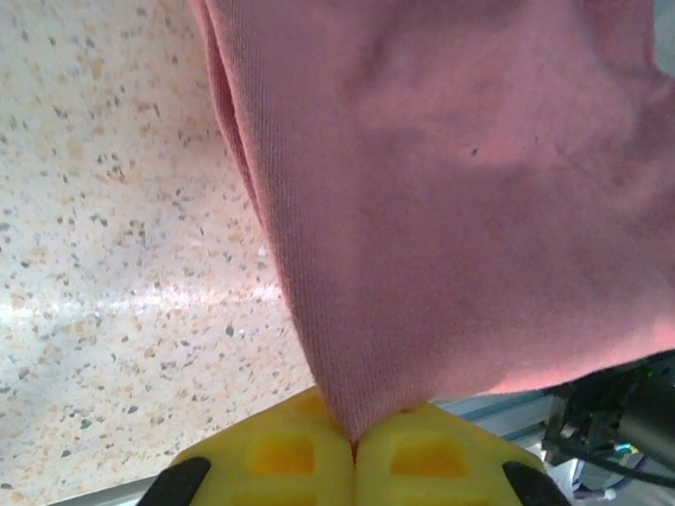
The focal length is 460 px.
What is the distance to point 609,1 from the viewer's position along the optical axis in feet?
0.769

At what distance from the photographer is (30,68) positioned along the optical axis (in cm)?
13.9

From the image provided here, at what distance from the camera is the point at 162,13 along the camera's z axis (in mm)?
152

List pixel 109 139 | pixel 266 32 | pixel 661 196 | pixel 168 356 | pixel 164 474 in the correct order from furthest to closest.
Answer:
pixel 661 196 → pixel 168 356 → pixel 109 139 → pixel 266 32 → pixel 164 474

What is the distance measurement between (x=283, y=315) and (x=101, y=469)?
0.094 m

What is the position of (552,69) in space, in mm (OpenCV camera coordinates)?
(100, -85, 209)

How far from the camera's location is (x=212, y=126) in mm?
170

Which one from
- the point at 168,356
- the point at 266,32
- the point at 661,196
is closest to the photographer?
the point at 266,32

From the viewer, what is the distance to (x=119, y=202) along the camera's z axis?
0.163 m

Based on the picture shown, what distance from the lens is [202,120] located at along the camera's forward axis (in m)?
0.168

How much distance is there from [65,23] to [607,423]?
0.434m

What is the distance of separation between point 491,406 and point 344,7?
26.2cm

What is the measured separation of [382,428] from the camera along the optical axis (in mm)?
72

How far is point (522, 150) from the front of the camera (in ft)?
0.667

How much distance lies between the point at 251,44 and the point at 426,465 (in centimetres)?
11.2

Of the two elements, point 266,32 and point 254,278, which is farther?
point 254,278

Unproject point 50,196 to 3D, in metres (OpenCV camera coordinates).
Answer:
(-0.094, -0.018, 0.152)

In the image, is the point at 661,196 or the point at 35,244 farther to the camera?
the point at 661,196

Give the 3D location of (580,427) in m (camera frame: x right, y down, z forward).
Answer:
(0.197, 0.141, 0.371)

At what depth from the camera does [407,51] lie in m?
0.175

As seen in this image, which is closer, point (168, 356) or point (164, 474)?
point (164, 474)

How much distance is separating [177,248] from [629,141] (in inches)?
8.83

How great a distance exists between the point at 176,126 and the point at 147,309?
70 millimetres
